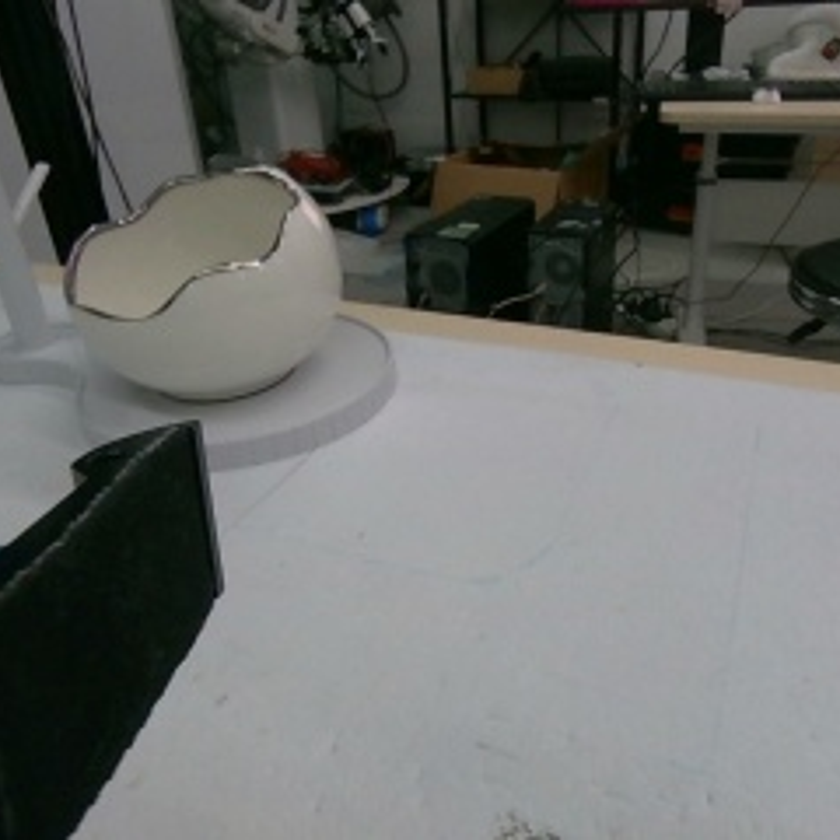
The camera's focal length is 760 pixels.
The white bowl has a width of 5.0 inches.
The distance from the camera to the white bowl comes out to 13.1 inches.
